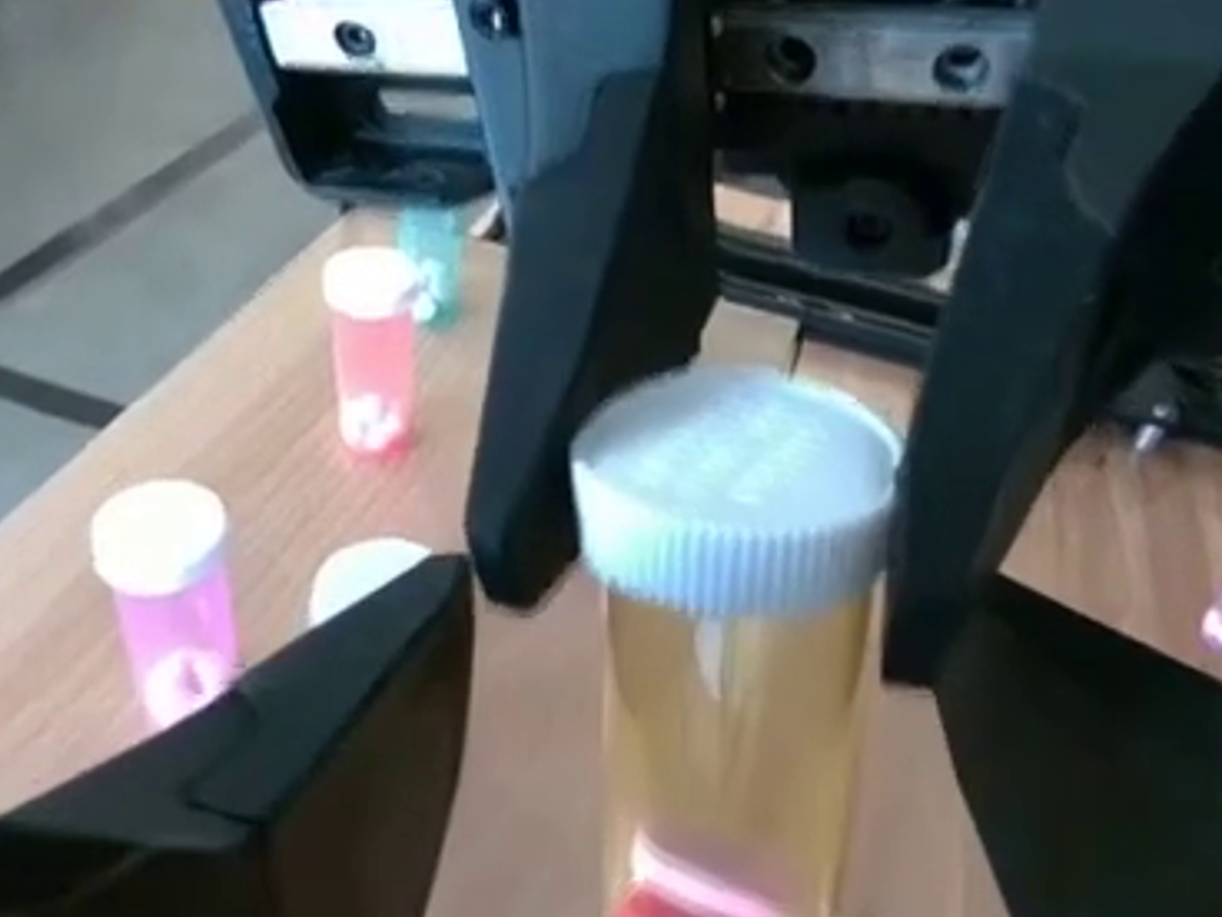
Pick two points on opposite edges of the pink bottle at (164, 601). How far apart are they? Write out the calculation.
Physical size ≈ 2.3 cm
Endpoints: (121, 616), (228, 580)
Size in the image = √((228 - 121)² + (616 - 580)²) = 113 px
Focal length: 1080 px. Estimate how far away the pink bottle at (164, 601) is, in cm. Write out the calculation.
Distance = focal length × physical size / size in the image = 1080 × 2.3 / 113 = 22.0 cm
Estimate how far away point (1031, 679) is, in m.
0.086
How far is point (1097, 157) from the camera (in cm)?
9.3
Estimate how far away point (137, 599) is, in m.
0.224
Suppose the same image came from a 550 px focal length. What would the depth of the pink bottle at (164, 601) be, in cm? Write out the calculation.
Distance = focal length × physical size / size in the image = 550 × 2.3 / 113 = 11.2 cm
